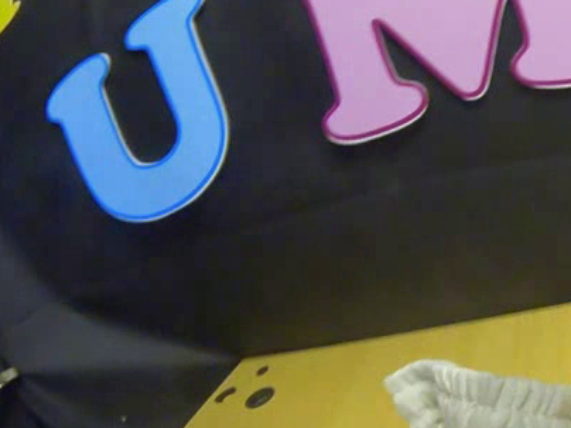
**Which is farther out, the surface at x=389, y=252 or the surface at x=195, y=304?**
the surface at x=195, y=304

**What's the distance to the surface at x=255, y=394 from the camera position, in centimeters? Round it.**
68cm

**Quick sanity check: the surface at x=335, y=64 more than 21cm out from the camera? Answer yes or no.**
yes

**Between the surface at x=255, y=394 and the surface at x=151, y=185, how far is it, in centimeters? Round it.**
39cm

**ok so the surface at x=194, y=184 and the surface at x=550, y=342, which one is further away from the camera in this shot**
the surface at x=194, y=184

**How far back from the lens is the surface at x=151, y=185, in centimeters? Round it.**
66cm

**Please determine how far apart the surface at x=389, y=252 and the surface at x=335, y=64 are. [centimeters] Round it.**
28cm

